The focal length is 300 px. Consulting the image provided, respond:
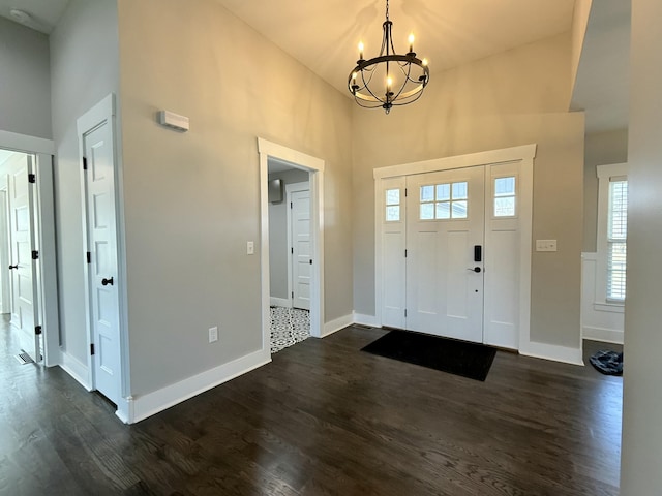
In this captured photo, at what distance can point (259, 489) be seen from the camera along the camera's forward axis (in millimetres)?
1575

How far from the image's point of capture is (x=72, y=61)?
8.53ft

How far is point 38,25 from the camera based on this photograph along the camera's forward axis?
2.83m

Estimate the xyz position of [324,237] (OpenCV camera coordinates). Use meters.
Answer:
(-0.09, -0.15, 3.99)

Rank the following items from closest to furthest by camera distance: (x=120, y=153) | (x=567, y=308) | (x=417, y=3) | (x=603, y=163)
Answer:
1. (x=120, y=153)
2. (x=417, y=3)
3. (x=567, y=308)
4. (x=603, y=163)

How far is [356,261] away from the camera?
4.53 meters

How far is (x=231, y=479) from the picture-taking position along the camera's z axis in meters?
1.64

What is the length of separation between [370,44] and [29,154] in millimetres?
3653

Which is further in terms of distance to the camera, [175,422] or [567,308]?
[567,308]

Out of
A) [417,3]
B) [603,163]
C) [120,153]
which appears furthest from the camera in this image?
[603,163]

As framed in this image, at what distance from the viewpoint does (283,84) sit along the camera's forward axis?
3350 millimetres

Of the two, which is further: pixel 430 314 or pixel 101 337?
pixel 430 314

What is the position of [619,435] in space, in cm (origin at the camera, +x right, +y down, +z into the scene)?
(190, 124, 195)

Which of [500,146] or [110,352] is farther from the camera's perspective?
[500,146]

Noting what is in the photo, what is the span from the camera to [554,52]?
304 cm

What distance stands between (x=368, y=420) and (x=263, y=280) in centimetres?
164

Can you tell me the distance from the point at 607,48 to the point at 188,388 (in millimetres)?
4115

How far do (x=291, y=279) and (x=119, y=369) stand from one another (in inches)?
141

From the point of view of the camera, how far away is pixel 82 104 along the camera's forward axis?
8.18 feet

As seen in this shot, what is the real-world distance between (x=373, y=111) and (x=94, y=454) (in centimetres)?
459

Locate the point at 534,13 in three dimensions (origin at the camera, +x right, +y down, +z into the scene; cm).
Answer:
(188, -217, 274)

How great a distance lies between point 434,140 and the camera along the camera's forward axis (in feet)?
12.5

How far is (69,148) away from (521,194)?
4.57 m
